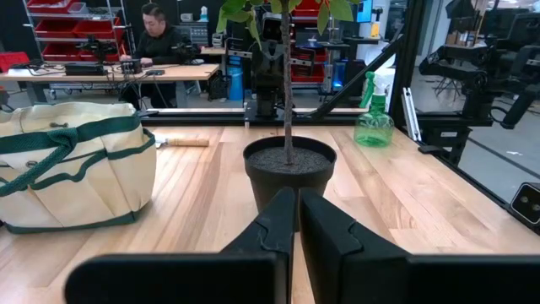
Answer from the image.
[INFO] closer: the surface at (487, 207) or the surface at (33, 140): surface at (33, 140)
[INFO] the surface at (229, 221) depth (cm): 38
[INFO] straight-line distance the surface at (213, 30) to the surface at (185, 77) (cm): 297
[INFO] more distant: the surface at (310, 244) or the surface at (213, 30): surface at (213, 30)
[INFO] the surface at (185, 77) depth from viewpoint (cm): 194
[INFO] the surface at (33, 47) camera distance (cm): 415
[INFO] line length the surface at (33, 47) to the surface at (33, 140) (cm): 538
